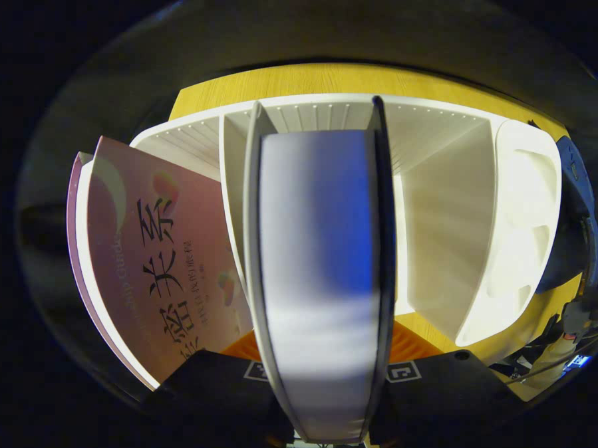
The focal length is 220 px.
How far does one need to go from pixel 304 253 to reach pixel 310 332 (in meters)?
0.030

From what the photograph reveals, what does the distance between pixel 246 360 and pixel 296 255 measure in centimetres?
5.9

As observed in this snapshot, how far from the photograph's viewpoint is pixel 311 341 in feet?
0.201

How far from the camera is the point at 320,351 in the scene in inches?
2.40

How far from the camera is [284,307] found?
0.062 m

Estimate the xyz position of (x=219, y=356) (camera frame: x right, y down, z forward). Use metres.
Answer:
(-0.037, 0.064, 0.071)

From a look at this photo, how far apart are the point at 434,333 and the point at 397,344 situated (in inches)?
12.62

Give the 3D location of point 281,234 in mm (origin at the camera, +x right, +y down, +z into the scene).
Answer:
(-5, 4, 62)

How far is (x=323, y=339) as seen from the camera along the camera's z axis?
0.201ft

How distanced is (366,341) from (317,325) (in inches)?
0.73

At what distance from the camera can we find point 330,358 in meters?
0.061

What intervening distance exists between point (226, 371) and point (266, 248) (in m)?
0.059

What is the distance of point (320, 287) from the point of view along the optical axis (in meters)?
0.061

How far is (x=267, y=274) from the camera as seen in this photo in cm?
6.3

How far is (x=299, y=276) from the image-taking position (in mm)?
62

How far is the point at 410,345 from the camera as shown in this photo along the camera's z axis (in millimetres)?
74

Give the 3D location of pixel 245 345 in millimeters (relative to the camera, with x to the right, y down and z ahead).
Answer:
(-29, 67, 88)

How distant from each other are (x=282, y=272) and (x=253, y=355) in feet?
0.187
